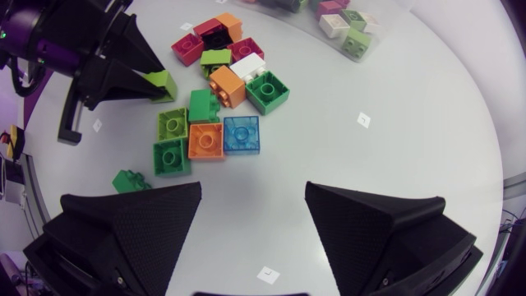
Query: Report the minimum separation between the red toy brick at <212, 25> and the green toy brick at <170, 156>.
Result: roughly 12.5 cm
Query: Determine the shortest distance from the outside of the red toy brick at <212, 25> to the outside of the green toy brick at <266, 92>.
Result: roughly 8.4 cm
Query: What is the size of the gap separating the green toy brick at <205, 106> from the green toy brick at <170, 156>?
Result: roughly 1.6 cm
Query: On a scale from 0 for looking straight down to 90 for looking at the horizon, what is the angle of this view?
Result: roughly 14 degrees
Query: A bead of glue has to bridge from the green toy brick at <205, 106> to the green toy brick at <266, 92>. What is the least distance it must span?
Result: roughly 2.8 cm
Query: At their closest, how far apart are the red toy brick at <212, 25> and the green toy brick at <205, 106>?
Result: roughly 7.9 cm
